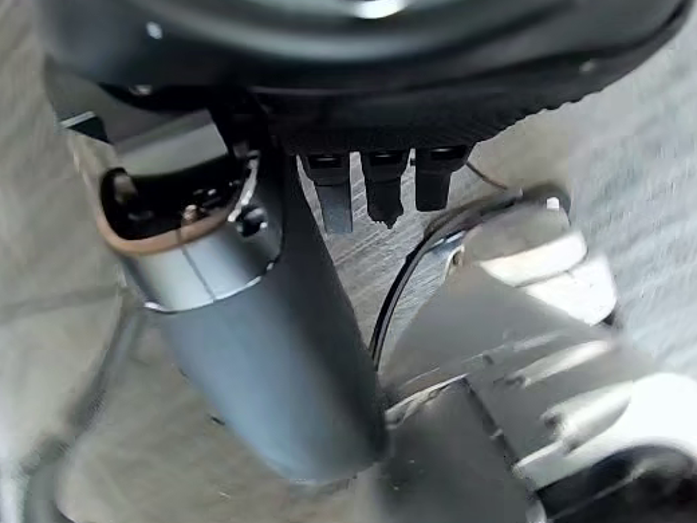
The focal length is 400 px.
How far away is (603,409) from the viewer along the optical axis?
0.15 m

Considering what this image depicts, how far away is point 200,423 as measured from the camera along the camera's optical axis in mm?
837

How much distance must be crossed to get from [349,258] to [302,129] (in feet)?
2.03

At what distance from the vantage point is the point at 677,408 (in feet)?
0.48

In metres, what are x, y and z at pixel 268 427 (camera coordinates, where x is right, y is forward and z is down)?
(-0.016, 0.082, 0.034)

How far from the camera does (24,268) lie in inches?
33.76

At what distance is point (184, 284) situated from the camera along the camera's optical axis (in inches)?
2.53

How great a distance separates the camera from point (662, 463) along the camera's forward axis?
0.14m

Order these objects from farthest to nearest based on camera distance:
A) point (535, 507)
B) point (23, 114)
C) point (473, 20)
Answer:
point (23, 114) > point (535, 507) > point (473, 20)

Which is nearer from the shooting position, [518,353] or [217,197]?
[217,197]

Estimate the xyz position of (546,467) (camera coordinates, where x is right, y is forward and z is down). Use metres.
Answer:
(0.067, 0.142, 0.070)

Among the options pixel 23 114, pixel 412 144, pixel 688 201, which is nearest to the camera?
pixel 412 144

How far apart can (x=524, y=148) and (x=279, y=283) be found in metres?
0.60

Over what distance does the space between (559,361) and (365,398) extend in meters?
0.12

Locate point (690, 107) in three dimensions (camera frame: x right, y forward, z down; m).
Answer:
(0.438, 0.537, -0.197)

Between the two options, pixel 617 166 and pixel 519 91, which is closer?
pixel 519 91

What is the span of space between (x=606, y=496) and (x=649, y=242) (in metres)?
0.57

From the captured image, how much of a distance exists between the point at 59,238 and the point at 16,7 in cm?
44.1

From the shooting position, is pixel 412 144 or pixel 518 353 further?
pixel 518 353

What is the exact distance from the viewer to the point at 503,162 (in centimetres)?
59.6

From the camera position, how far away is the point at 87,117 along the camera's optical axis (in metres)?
0.06

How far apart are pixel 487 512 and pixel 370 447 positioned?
66 millimetres

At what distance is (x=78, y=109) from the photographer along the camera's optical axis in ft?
0.19
